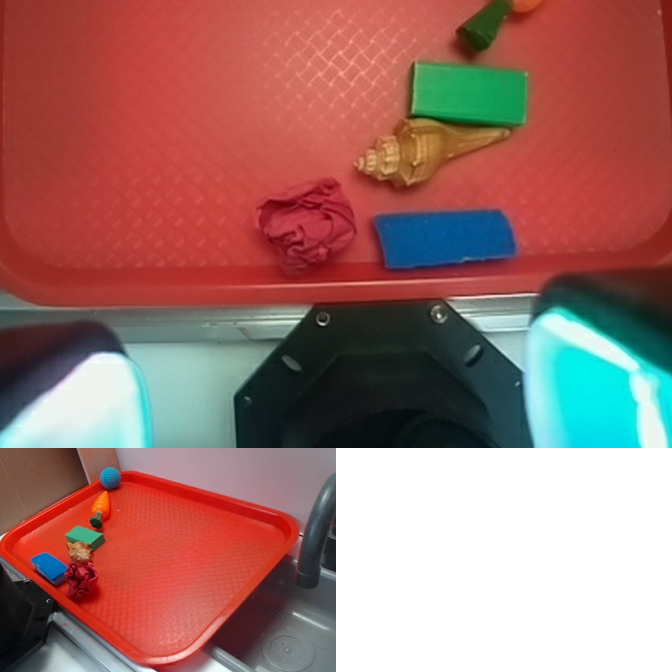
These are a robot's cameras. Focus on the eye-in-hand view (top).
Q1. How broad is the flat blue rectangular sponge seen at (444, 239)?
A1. 2.9 centimetres

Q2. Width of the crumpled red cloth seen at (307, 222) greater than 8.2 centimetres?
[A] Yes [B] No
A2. B

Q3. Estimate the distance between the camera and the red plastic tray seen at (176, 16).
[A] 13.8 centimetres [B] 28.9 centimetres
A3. B

